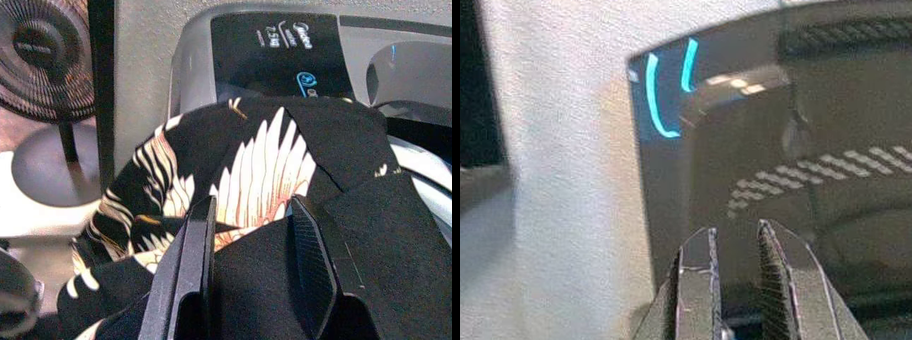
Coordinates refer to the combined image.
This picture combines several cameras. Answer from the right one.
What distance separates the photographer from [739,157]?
0.484m

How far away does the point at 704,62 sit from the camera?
1.538 feet

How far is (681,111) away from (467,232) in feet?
0.763

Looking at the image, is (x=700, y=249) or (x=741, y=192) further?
(x=741, y=192)

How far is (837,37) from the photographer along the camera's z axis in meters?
0.467

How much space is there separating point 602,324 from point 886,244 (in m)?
0.367

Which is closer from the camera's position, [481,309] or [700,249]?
[700,249]

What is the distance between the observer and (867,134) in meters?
0.495

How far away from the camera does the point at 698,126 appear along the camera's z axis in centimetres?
47.4

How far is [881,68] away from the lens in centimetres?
47.9

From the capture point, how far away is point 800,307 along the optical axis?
0.081m

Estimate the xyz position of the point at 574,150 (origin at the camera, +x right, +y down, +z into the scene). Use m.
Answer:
(-0.137, -0.024, 0.614)

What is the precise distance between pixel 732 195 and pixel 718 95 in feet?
0.318

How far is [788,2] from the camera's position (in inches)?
23.00

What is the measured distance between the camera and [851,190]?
19.92 inches

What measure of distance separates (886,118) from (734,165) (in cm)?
15.7

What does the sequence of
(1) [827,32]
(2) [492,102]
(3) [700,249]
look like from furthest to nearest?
(2) [492,102], (1) [827,32], (3) [700,249]

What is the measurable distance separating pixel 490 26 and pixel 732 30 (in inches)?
11.61

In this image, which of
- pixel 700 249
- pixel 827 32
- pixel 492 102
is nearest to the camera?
pixel 700 249

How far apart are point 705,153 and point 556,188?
23.1 cm

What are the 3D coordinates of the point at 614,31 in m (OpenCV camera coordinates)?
(-0.085, -0.164, 0.594)

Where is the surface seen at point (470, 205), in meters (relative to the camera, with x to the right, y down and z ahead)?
(-0.198, 0.033, 0.453)
